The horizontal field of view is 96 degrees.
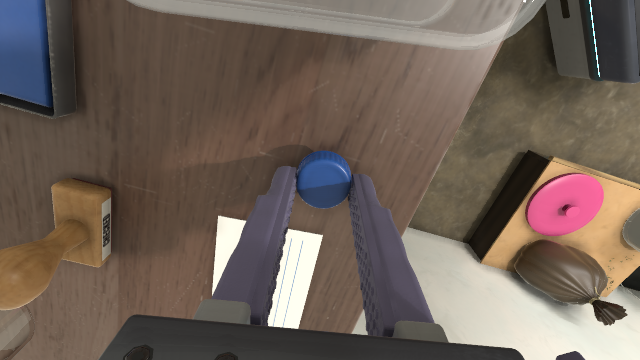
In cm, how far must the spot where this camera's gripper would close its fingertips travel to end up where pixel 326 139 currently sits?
3.2

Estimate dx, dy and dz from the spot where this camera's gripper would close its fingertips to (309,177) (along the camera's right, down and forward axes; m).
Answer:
(-0.007, -0.003, -0.012)

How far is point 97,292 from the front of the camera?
241mm

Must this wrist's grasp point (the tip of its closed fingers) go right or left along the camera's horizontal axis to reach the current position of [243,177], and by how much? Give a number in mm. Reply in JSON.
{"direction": "left", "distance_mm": 53}

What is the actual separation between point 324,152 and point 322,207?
0.101 feet

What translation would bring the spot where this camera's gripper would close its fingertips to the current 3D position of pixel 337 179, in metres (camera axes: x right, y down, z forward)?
(0.008, -0.002, -0.012)

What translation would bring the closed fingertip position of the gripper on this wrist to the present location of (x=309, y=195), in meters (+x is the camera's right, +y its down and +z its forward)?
(-0.008, 0.007, -0.008)

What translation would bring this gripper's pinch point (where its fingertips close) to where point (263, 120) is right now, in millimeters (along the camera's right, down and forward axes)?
(-37, -39, 11)

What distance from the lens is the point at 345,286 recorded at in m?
0.235

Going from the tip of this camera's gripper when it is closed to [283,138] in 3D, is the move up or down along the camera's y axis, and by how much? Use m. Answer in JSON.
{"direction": "up", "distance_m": 0.028}

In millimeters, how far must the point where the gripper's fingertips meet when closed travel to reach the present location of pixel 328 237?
62

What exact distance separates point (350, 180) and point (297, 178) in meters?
0.029

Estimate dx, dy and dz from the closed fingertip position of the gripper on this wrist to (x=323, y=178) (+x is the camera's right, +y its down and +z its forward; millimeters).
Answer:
(0, -3, -12)

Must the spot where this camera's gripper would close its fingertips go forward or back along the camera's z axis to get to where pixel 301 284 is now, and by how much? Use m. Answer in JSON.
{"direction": "forward", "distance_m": 0.063}

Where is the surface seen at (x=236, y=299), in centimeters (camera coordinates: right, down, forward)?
(-2.2, 3.1, 7.6)

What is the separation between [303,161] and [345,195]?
3.0 centimetres

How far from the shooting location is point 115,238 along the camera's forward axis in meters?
0.218

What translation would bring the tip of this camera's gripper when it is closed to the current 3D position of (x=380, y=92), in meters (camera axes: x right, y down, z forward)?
(0.034, -0.054, 0.003)

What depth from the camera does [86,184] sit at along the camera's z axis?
0.191 metres

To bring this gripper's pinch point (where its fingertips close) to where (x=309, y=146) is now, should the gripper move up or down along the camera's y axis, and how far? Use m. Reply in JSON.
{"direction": "up", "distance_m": 0.023}
